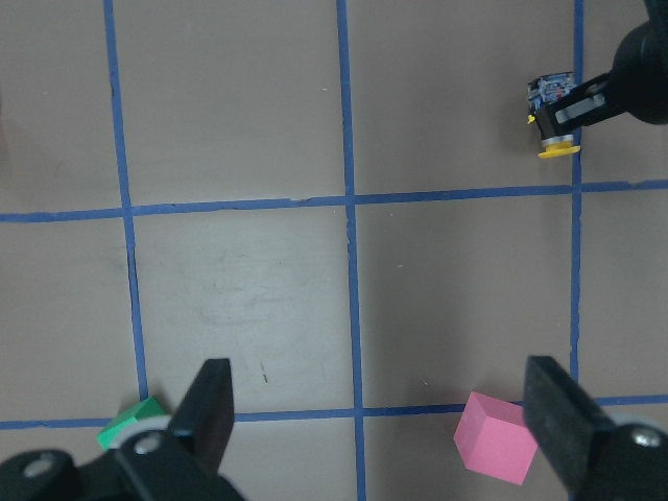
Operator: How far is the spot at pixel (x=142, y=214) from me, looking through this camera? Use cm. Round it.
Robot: 52
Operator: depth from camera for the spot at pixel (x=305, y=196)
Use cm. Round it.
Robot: 52
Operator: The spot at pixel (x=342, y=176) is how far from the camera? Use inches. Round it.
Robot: 20
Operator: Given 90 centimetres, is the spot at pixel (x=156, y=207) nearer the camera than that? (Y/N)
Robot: Y
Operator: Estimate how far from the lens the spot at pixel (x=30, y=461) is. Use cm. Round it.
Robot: 9
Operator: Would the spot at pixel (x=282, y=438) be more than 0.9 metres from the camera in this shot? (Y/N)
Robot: N
